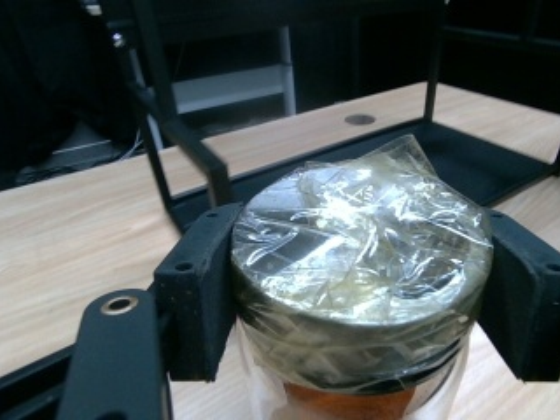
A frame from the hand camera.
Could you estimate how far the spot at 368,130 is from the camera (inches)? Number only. 20.6
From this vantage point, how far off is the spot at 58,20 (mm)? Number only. 1697
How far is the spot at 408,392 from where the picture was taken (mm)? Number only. 72
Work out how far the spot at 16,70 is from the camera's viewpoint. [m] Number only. 1.715
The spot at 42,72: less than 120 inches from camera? Yes
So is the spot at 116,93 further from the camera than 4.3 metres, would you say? No
